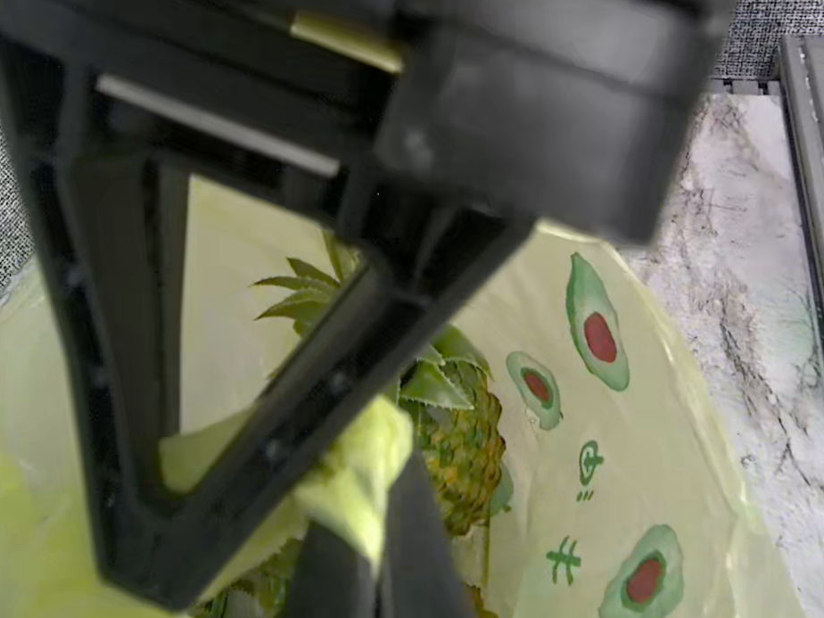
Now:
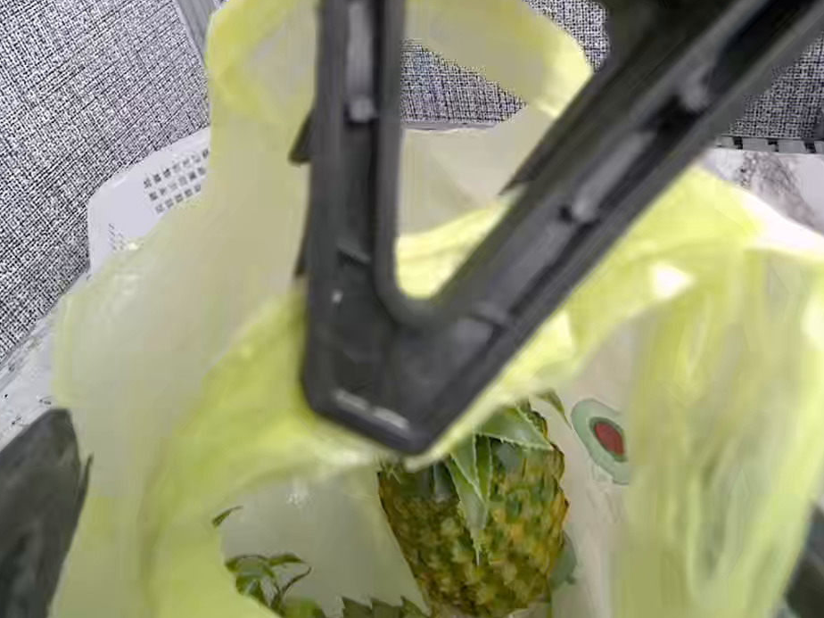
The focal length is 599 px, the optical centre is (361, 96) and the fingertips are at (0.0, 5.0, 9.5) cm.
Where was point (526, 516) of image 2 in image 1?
[460, 461]
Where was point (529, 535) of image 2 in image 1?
[463, 476]
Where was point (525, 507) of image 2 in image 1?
[459, 453]
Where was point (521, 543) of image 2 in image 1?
[455, 484]
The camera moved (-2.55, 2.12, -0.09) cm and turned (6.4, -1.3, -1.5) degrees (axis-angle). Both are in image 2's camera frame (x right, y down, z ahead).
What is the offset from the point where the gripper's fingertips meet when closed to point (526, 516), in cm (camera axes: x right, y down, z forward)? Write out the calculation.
Match in image 1: (460, 461)
Lens distortion: small
Corrected for the turn = (460, 461) rotated by (-6.4, 1.3, 1.5) degrees = (471, 565)
Disparity in x = 471 − 526 = -55 px
Pixels from centre = 471 − 361 = 110 px
Depth = (focal length × move right − pixels from centre × move ahead) / disparity = (599 × (-2.55) − 110 × (-0.09)) / (-55) = (-1527.45 − (-9.9)) / (-55) = -1517.55 / (-55) = 27.6 cm
Right of the camera ≈ 7.6 cm
Down from the camera ≈ 18.1 cm
Offset = (right, down, depth) − fingertips = (7.6, 18.1, 27.6) − (0.0, 5.0, 9.5) = (7.6, 13.1, 18.1) cm
Is that point where the fingertips would close? no
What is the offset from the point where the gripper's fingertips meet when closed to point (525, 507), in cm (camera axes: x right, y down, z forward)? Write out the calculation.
Match in image 1: (459, 453)
Lens distortion: small
Corrected for the turn = (459, 453) rotated by (-6.4, 1.3, 1.5) degrees = (470, 555)
Disparity in x = 470 − 525 = -55 px
Pixels from centre = 470 − 361 = 109 px
Depth = (focal length × move right − pixels from centre × move ahead) / disparity = (599 × (-2.55) − 109 × (-0.09)) / (-55) = (-1527.45 − (-9.81)) / (-55) = -1517.64 / (-55) = 27.6 cm
Right of the camera ≈ 7.5 cm
Down from the camera ≈ 17.8 cm
Offset = (right, down, depth) − fingertips = (7.5, 17.8, 27.6) − (0.0, 5.0, 9.5) = (7.5, 12.8, 18.1) cm
Is that point where the fingertips would close? no
